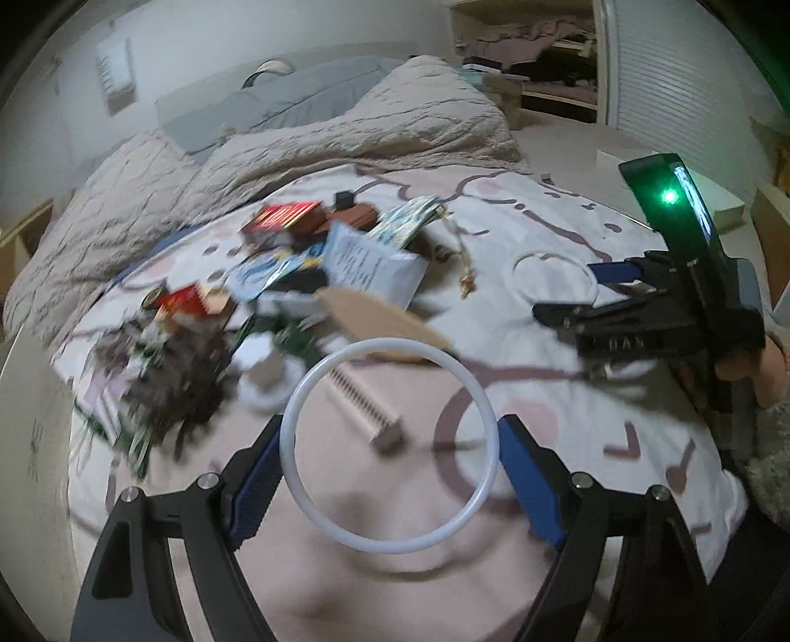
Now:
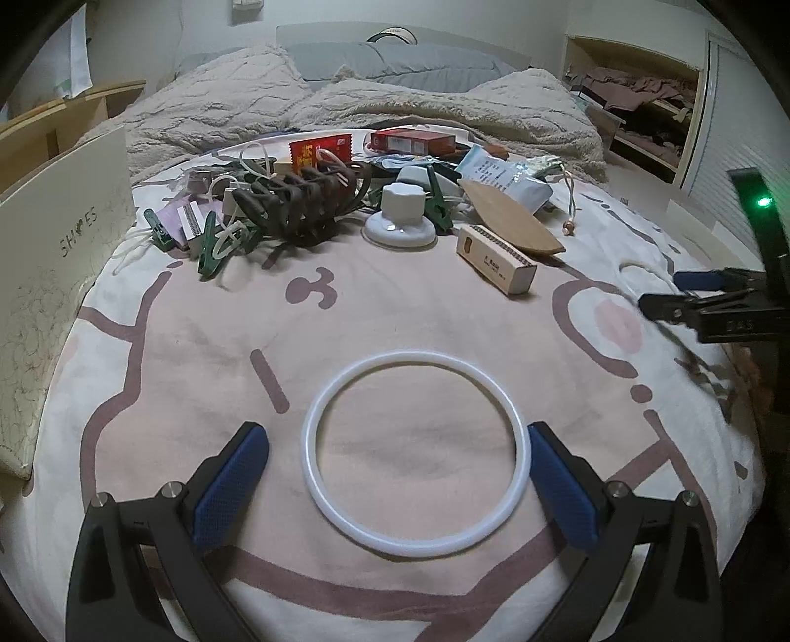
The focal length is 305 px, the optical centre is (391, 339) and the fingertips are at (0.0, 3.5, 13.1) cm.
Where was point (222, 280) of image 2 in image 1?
[150, 481]
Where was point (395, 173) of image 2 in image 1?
[254, 305]
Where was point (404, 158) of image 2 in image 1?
[268, 262]
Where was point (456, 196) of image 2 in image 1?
[317, 312]
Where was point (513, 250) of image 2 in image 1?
[372, 403]
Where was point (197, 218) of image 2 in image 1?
[112, 414]
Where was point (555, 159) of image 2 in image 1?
[430, 201]
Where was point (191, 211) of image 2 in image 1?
[106, 403]
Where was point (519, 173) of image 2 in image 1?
[384, 251]
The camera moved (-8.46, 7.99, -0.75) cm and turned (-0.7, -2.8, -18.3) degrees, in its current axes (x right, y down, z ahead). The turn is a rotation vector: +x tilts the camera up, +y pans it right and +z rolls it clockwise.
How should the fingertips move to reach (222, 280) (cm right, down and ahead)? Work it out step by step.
In image 1: (150, 481)
Lens distortion: too large to triangulate
Depth by eye: about 16.8 cm
Right of the camera: about -10.7 cm
Down from the camera: about -3.7 cm
From the fingertips = (right, down, depth) - fingertips = (-10.7, -3.7, 16.8) - (0.0, 3.5, 13.1) = (-10.7, -7.2, 3.7) cm
If I closed now, would that point be between the fingertips? no
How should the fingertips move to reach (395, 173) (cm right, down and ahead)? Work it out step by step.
In image 1: (254, 305)
Lens distortion: too large to triangulate
Depth by eye: about 23.6 cm
Right of the camera: about 0.3 cm
Down from the camera: about -14.4 cm
From the fingertips = (right, down, depth) - fingertips = (0.3, -14.4, 23.6) - (0.0, 3.5, 13.1) = (0.3, -17.9, 10.5) cm
If I closed now, would that point be between the fingertips? no
